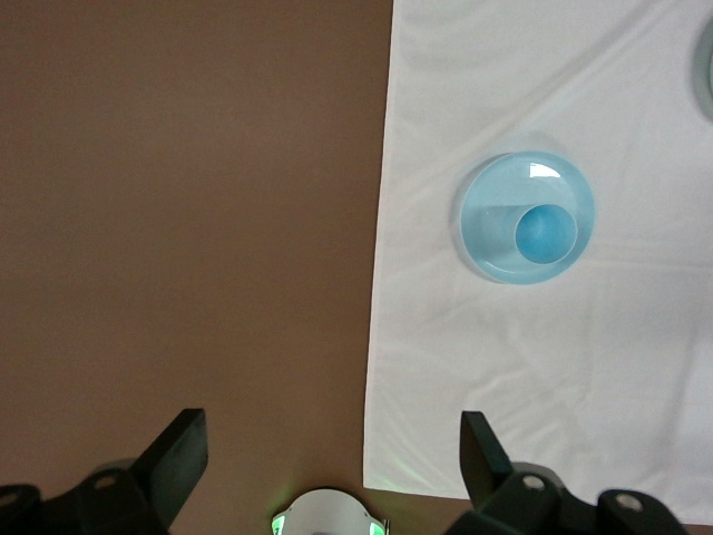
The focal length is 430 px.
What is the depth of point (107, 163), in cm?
60.5
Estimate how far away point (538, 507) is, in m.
0.10
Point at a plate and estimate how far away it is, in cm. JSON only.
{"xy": [545, 176], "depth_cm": 58.9}
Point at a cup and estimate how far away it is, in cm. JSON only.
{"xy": [543, 232], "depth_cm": 59.8}
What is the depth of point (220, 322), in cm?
65.1
